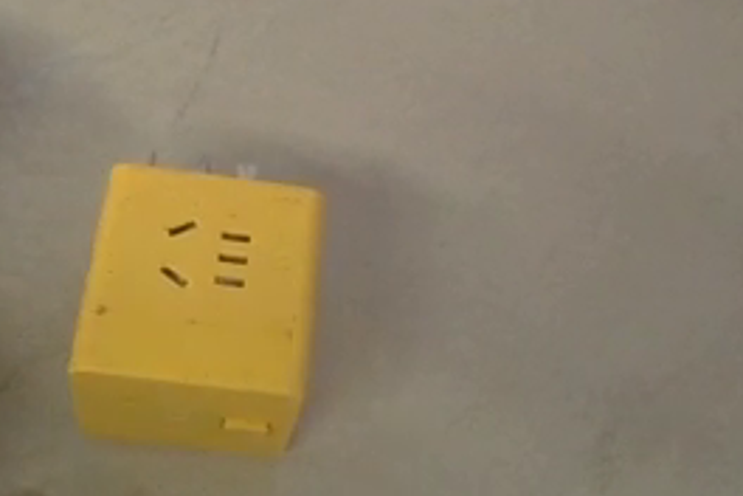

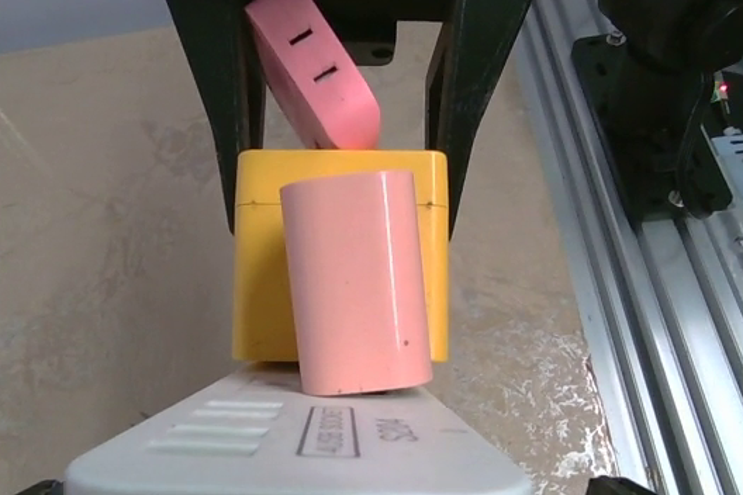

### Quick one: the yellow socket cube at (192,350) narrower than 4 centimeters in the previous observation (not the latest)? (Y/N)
N.

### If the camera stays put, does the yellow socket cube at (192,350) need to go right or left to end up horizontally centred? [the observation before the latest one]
Right.

